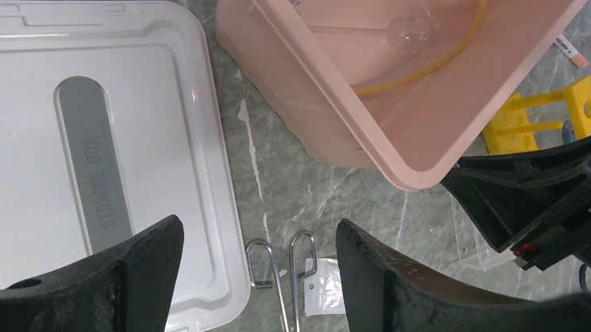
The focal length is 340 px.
Which side of the white lid is the white packet located at 323,293 on, right or left?
right
What sign is the white lid's horizontal offset from centre if leftward counts as positive, negative or positive?
positive
Coming at the white packet located at 323,293 from the side opposite the gripper: is that from the left or right in the image?
right
